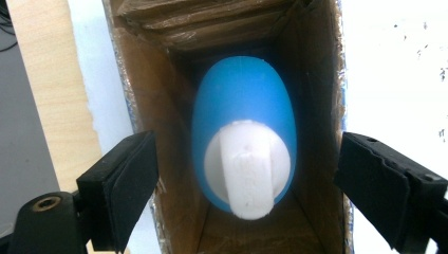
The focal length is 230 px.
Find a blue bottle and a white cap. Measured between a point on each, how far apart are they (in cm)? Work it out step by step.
Blue bottle: at (244, 140), depth ≈ 7.9 cm
White cap: at (247, 160), depth ≈ 7.7 cm
Difference in the image plane ≈ 0.7 cm
Depth difference = 7.9 − 7.7 = 0.2 cm
Straight-line distance = √(difference in the image plane² + depth difference²) = √(0.7² + 0.2²) = 0.7 cm
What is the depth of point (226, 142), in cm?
8.1
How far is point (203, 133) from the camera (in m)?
0.10
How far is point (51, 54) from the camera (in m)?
0.29
